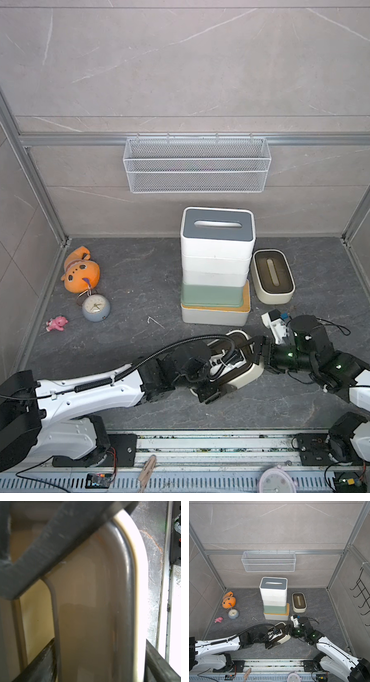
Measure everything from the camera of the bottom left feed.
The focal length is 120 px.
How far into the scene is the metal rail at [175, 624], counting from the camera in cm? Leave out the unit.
21.2

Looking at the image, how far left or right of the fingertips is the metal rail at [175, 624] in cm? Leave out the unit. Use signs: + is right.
13.7

